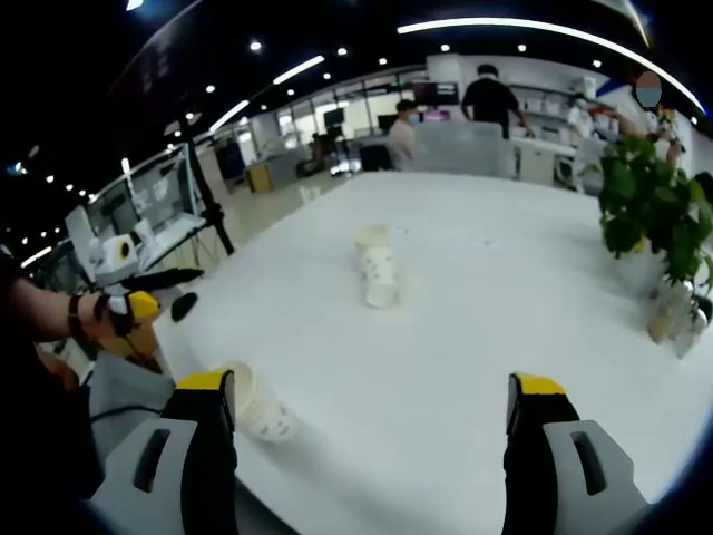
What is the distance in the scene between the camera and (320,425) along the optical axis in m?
0.235

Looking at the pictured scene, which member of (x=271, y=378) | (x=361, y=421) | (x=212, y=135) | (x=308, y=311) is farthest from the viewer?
(x=212, y=135)

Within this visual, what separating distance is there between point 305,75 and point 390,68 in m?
1.899

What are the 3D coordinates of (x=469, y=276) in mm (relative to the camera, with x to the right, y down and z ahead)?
(184, 10, 406)

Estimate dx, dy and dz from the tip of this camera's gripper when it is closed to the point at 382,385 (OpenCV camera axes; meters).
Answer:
(0.006, 0.086, 0.144)

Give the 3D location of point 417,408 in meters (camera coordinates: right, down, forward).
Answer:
(0.056, 0.158, 0.237)

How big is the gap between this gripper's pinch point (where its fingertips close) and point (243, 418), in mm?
148

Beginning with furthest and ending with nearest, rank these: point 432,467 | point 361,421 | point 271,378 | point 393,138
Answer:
point 393,138 → point 271,378 → point 361,421 → point 432,467

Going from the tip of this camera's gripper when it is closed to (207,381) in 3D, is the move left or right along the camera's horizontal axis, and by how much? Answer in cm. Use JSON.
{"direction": "left", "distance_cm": 7.6}

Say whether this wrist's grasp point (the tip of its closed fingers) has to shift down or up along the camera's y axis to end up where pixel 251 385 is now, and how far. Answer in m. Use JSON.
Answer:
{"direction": "down", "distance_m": 0.057}

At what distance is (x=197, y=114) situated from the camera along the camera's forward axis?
3.333m

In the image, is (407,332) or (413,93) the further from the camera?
(413,93)

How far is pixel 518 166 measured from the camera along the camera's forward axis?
6.791ft

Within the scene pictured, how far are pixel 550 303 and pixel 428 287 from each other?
0.225 meters

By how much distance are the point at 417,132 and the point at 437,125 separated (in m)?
0.108

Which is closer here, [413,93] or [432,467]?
[432,467]

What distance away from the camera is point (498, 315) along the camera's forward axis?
1.053 ft

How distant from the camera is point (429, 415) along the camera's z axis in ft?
0.744

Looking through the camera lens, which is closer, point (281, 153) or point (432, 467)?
point (432, 467)

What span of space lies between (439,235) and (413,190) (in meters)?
0.389

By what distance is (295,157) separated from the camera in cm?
487.0

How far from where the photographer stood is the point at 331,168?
5.143 metres

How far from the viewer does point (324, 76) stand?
13.206ft

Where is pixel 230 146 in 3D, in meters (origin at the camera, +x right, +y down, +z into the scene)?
(-3.498, -3.151, 4.594)

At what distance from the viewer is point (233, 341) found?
1.212 feet

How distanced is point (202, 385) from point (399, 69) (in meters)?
5.966

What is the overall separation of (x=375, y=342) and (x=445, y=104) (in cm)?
304.9
